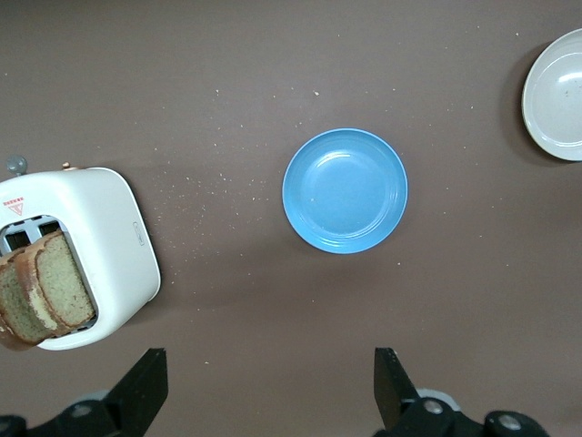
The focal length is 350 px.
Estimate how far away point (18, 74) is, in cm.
53.5
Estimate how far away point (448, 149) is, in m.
0.572
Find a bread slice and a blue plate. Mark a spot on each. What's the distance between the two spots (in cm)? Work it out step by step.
Bread slice: pixel (49, 277), depth ≈ 37.5 cm
Blue plate: pixel (344, 182), depth ≈ 56.7 cm
Difference across the image ≈ 36.4 cm
Depth difference = 56.7 − 37.5 = 19.2 cm
Straight-line distance = √(difference across the image² + depth difference²) = √(36.4² + 19.2²) = 41.2 cm
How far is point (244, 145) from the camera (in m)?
0.563
